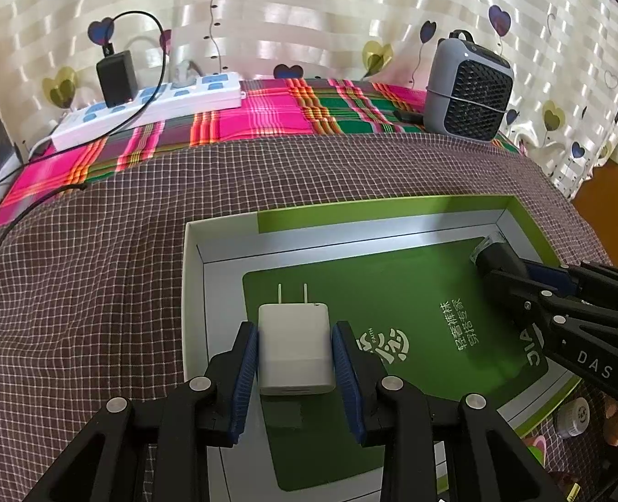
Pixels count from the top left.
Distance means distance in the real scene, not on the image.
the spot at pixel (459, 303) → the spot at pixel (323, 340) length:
97 mm.
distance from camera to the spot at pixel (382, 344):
136 mm.
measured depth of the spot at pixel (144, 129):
259 mm.
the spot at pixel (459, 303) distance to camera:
155 mm.
